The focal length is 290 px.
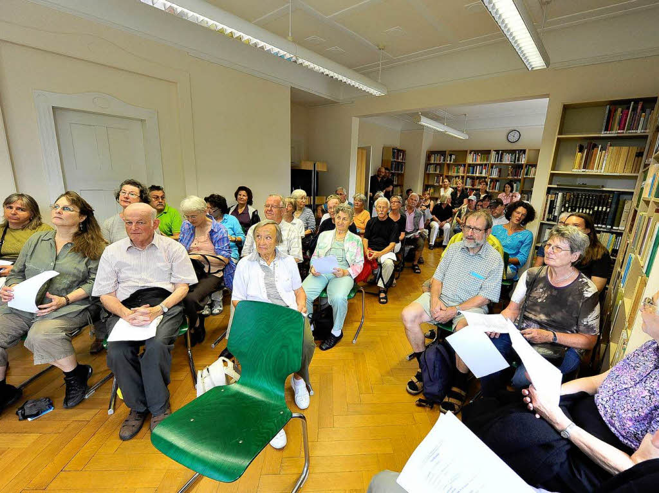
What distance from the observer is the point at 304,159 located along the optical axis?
7.34 meters

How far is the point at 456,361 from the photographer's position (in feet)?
6.63

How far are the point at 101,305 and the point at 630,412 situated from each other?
289cm

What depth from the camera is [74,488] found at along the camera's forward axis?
1400 mm

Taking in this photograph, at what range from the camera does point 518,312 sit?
193 centimetres

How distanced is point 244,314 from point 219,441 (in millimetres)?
594

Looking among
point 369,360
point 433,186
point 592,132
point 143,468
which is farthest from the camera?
point 433,186

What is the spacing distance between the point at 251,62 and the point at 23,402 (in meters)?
5.16

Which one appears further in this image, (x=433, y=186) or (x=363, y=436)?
(x=433, y=186)

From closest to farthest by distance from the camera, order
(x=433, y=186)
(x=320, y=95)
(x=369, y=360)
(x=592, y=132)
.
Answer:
(x=369, y=360), (x=592, y=132), (x=320, y=95), (x=433, y=186)

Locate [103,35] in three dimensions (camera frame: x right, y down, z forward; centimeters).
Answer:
(-269, -252, 340)

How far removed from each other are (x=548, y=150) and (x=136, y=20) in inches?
226

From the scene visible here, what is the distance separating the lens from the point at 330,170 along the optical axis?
6.94 metres

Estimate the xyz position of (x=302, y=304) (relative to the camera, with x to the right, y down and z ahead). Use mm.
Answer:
(-193, 423, 2059)

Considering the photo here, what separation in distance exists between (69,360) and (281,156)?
4.68 m

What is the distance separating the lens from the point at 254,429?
4.01ft

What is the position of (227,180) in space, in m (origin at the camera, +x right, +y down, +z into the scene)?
(-1.77, -1.14, 4.95)

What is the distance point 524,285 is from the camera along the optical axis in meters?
1.89

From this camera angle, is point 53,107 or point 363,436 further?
point 53,107

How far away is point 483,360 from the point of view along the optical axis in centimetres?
163

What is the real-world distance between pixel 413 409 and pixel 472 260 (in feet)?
3.84

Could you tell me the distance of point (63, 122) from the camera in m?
3.43

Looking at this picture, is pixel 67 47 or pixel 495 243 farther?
pixel 67 47
